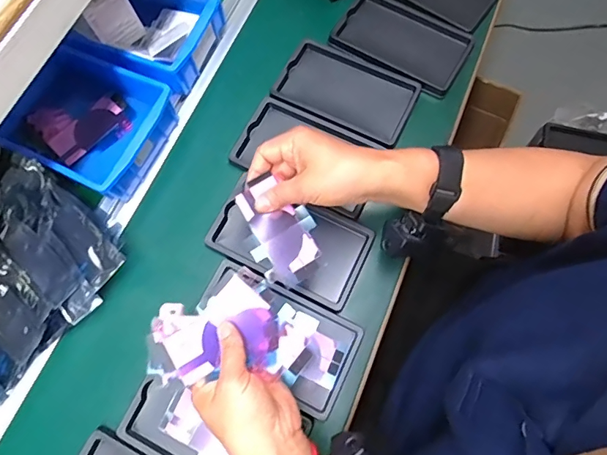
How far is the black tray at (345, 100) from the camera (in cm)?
54.0
